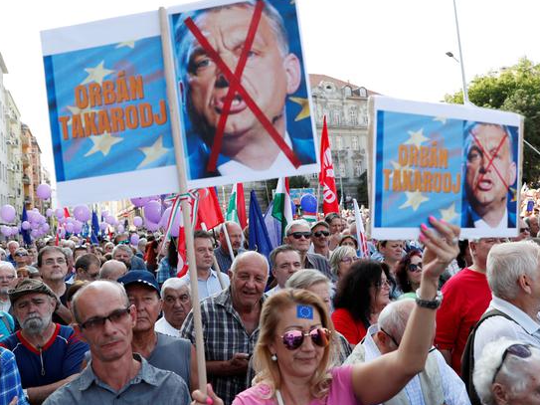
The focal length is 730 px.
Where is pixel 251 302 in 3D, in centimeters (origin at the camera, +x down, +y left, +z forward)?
(68, 13, 496)

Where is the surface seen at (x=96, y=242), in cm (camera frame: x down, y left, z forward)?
(163, 707, 2973)

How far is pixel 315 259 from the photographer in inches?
321

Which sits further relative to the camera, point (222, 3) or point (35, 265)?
point (35, 265)

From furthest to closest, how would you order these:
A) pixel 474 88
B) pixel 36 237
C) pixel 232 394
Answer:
1. pixel 474 88
2. pixel 36 237
3. pixel 232 394

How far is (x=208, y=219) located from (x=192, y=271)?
6464mm

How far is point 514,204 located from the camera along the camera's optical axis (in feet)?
11.4

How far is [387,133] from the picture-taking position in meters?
3.15

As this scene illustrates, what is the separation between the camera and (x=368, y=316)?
208 inches

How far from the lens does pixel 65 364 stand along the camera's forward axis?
482 centimetres

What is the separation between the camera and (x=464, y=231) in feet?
10.5

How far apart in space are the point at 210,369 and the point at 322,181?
6574 millimetres

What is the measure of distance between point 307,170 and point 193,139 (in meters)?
0.55

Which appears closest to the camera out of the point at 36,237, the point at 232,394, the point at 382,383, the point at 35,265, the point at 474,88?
the point at 382,383

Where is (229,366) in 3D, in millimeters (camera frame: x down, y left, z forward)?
(1060, 263, 4713)

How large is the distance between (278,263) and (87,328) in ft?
10.6

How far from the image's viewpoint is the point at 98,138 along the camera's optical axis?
3387mm

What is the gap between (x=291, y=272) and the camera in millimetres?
6300

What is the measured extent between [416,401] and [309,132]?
1.51 meters

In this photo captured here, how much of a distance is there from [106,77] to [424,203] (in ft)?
5.12

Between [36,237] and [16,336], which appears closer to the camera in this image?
[16,336]

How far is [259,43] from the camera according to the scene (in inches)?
133

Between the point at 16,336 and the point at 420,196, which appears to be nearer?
the point at 420,196
